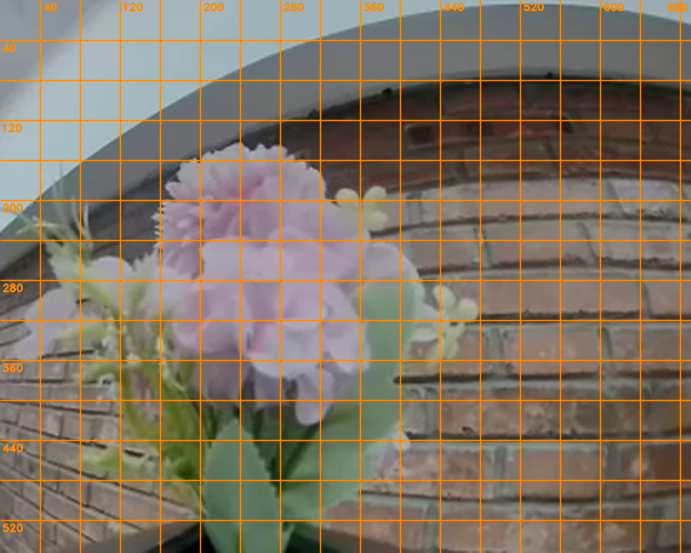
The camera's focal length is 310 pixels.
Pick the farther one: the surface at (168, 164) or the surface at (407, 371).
the surface at (168, 164)
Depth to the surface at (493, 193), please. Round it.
15 inches
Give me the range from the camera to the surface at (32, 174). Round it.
20 inches
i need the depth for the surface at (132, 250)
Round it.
20 inches
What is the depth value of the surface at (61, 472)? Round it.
14 inches
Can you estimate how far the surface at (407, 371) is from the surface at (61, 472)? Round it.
25 inches
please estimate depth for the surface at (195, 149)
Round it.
19 inches
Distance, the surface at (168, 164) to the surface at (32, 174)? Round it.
15 inches
